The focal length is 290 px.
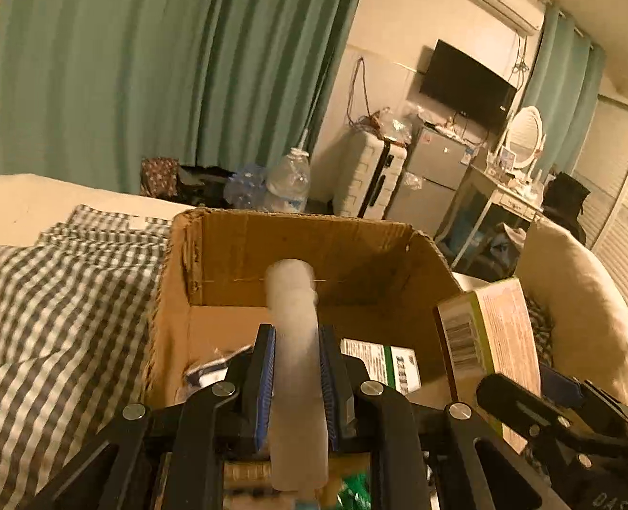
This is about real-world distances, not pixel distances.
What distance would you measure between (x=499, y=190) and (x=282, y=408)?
2.000 meters

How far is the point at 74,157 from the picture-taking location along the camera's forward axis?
2.261ft

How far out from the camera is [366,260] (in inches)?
13.82

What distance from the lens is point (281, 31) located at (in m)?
1.291

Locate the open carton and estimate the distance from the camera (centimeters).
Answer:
(306, 237), 31.0 centimeters

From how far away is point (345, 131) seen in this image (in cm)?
177.7

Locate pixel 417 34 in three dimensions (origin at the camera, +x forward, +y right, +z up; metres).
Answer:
(1.415, 0.698, 1.419)

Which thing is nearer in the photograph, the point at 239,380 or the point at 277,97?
the point at 239,380

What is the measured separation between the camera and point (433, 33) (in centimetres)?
140.0

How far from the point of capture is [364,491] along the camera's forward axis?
20.3 centimetres

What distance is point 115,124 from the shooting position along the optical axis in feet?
2.790

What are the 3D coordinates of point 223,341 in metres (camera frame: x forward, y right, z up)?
(0.298, -0.097, -0.093)

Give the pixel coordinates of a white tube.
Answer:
(293, 313)

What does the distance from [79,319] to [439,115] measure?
2.151 m

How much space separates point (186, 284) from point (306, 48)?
1666mm

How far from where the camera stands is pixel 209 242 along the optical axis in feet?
0.929

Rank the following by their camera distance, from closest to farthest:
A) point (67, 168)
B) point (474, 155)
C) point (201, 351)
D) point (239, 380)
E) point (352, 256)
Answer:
1. point (239, 380)
2. point (201, 351)
3. point (352, 256)
4. point (67, 168)
5. point (474, 155)

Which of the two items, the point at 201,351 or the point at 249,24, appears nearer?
the point at 201,351

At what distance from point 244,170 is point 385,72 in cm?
111.9
